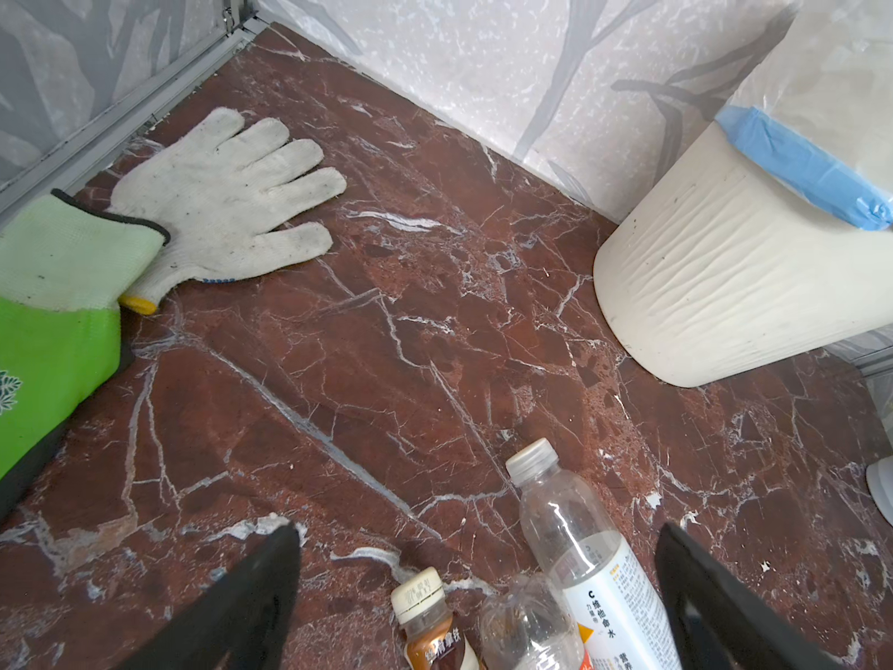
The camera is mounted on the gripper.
1. If the camera swivels sideways, in which direction, right or left, is the green glove @ [30, 305] lost before it is ever centred? Return JSON.
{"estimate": "right"}
2. If paint floods the photo upward from the bottom, does the green glove @ [30, 305] stay clear of it longer than the white glove @ [216, 189]? Return JSON.
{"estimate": "no"}
3. In the horizontal range covered by the green glove @ [30, 305] and the white glove @ [216, 189], is the white glove @ [216, 189] at the left or right end? Return JSON.
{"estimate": "right"}
4. If y grows downward from the top of the photo, does the green glove @ [30, 305] have a smaller y than the white glove @ [216, 189]? Return JSON.
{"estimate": "no"}
